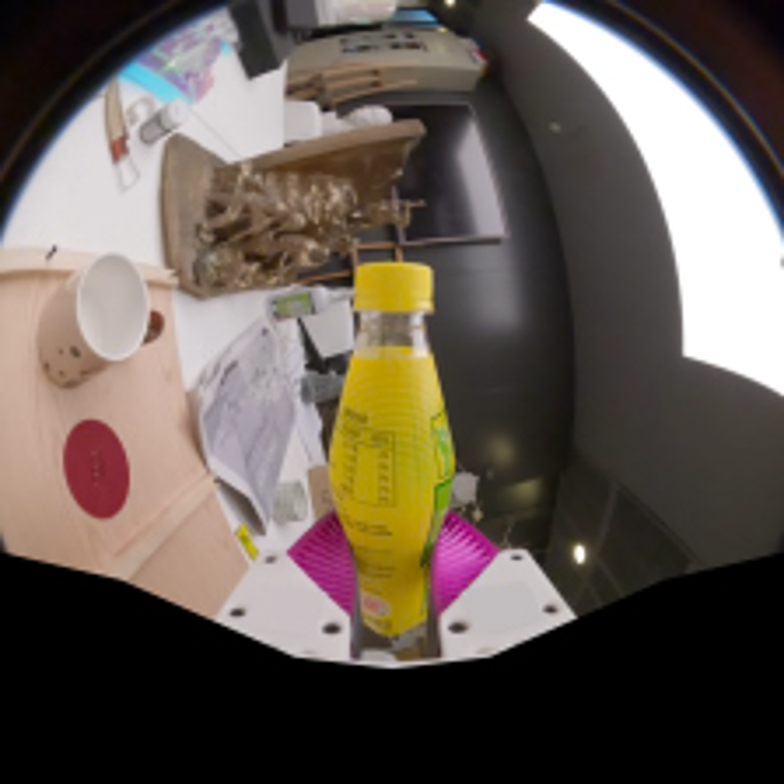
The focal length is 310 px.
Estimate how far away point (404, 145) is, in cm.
40.8
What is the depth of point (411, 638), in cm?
218.0
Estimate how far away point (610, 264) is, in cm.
166.6
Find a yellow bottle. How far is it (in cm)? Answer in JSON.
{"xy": [390, 453], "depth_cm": 9.9}
